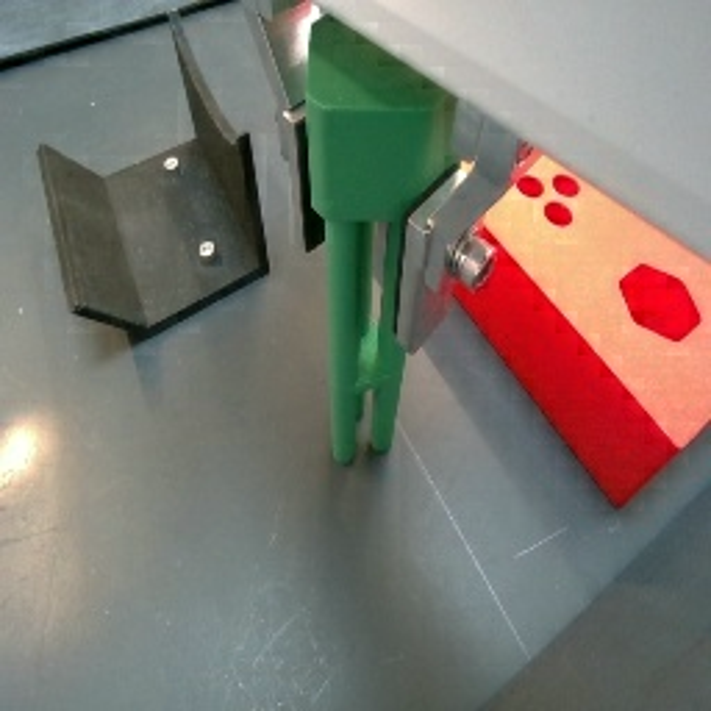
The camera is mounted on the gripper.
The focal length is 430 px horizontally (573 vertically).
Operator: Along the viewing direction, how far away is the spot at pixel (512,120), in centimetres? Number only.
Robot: 7.2
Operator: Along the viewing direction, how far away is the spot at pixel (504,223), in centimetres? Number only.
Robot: 22.3
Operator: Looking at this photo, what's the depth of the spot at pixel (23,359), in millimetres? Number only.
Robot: 245
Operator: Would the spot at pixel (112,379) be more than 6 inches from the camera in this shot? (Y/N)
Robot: Y
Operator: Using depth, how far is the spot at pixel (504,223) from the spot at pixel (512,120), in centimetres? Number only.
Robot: 16.2
